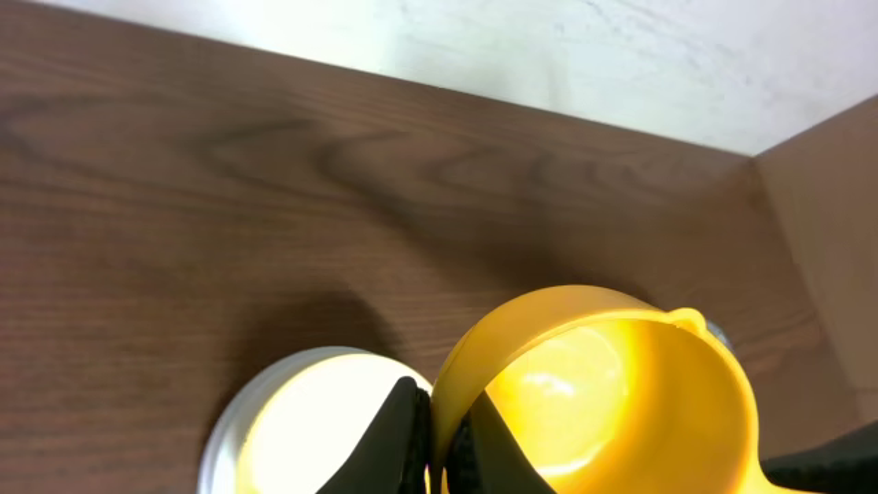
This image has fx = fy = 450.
To reach the yellow scoop @ <611, 378>, the hand has to go right.
In the gripper's forward direction, the gap from the tips to the yellow scoop @ <611, 378> measures 2.4cm.
